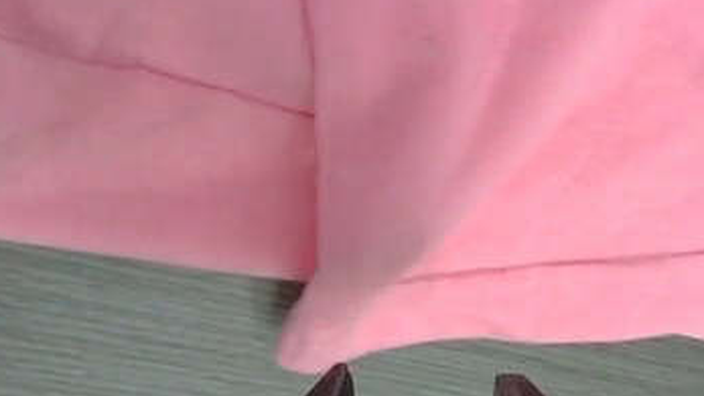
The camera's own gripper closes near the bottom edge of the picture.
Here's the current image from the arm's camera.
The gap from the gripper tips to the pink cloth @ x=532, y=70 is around 3 inches.
